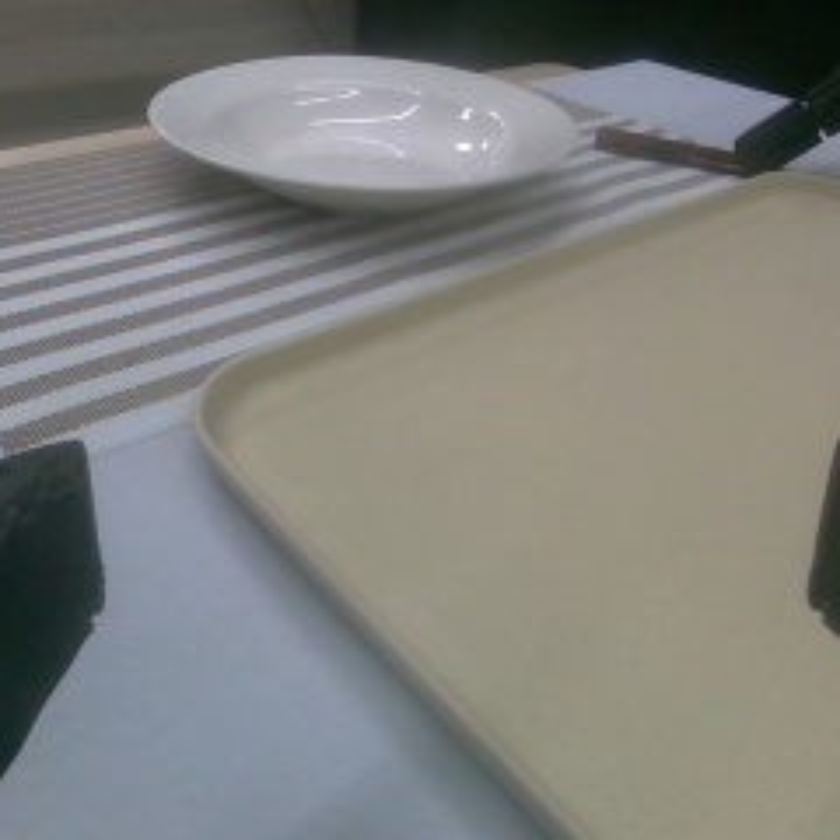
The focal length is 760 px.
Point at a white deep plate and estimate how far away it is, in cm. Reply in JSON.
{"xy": [355, 131], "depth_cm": 43.7}
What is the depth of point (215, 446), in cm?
20.6
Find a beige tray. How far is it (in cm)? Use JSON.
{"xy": [530, 453], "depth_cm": 22.8}
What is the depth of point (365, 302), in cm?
29.9
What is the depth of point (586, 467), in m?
0.224
